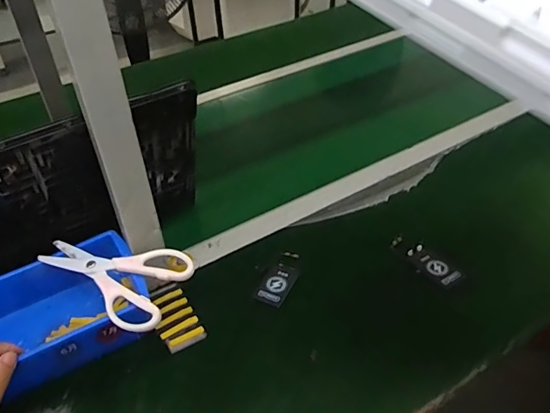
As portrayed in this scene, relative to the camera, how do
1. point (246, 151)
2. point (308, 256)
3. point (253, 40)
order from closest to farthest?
point (308, 256)
point (246, 151)
point (253, 40)

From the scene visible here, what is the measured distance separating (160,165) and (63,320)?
0.761 ft

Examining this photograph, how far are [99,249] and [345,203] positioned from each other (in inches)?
13.96

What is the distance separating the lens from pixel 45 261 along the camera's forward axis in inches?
20.04

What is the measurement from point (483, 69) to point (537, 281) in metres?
0.438

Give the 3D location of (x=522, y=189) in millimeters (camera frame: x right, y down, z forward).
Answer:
(357, -23, 683)

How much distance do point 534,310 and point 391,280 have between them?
0.150 metres

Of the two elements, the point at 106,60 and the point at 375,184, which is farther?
the point at 375,184

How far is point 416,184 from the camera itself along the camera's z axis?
70.6cm

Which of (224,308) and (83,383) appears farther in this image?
(224,308)

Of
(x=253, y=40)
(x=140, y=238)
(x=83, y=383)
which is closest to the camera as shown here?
(x=83, y=383)

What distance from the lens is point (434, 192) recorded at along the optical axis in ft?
2.254

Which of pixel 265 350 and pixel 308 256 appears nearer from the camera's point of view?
pixel 265 350

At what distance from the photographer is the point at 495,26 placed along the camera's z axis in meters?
0.191

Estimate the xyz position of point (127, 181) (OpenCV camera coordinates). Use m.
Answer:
(-0.162, -0.027, 0.473)

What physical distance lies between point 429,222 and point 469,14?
46.9 cm

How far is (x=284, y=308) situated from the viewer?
52.2cm

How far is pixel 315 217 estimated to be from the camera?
65.3 centimetres

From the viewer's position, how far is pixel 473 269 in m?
0.566

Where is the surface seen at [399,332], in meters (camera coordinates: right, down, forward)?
(0.130, 0.134, 0.482)

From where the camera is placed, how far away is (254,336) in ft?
1.630

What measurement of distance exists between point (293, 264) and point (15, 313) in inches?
13.95

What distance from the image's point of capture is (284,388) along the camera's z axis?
0.449m
